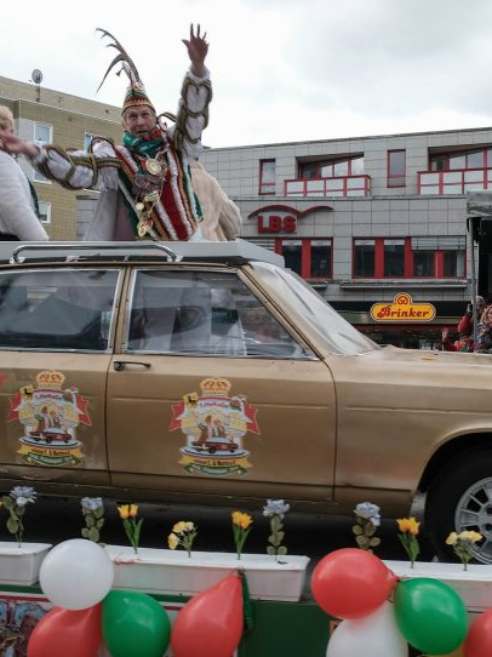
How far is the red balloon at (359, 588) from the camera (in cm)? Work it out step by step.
Endpoints: (310, 581), (397, 581)
Real size ≈ 29.9 cm
Size in the image = 397 − 310 = 87 px
Focal length ≈ 700 px
Distance from the camera = focal length × real size / size in the image = 700 × 29.9 / 87 = 240.6 cm
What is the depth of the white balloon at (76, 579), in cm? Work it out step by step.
Endpoints: (38, 574), (114, 574)
Real size ≈ 27.7 cm
Size in the image = 114 − 38 = 76 px
Distance from the camera = focal length × real size / size in the image = 700 × 27.7 / 76 = 255.1 cm
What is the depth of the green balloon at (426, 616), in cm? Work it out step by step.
Endpoints: (431, 578), (431, 654)
Real size ≈ 26.1 cm
Size in the image = 654 − 578 = 76 px
Distance from the camera = focal length × real size / size in the image = 700 × 26.1 / 76 = 240.4 cm
